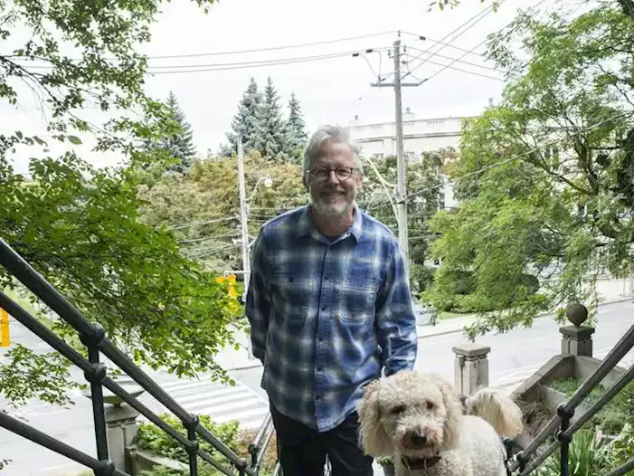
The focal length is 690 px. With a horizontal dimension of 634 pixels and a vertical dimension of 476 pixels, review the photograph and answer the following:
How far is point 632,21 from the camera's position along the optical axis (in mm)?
11865

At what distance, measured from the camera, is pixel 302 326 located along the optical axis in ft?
8.14

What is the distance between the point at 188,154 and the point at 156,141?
32.6 meters

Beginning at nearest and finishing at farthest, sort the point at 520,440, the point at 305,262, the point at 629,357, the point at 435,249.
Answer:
1. the point at 305,262
2. the point at 520,440
3. the point at 435,249
4. the point at 629,357

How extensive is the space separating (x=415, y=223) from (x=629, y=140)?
1610 cm

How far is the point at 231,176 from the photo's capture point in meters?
29.2

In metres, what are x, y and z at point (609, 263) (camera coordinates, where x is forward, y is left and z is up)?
(11.55, -5.03, -0.45)

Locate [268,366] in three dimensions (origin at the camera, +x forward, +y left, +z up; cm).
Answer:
(264, 19, -50)

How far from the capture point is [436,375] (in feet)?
8.62

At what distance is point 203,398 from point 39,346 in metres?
12.0

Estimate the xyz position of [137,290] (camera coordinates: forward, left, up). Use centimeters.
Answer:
(475, 122, -36)

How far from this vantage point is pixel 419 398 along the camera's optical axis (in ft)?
7.86

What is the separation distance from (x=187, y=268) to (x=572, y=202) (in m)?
9.30

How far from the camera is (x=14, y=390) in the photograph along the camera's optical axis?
17.3 feet

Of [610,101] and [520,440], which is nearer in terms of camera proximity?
[520,440]

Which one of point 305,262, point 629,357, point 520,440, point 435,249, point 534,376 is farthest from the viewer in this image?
point 629,357

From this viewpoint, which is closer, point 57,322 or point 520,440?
point 57,322

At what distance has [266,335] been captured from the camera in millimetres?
2779

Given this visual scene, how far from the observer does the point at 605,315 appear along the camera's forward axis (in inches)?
1001

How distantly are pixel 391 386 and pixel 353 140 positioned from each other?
35.6 inches

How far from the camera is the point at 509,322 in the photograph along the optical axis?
12083 mm

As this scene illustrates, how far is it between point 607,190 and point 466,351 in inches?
156

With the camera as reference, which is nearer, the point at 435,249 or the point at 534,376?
the point at 534,376
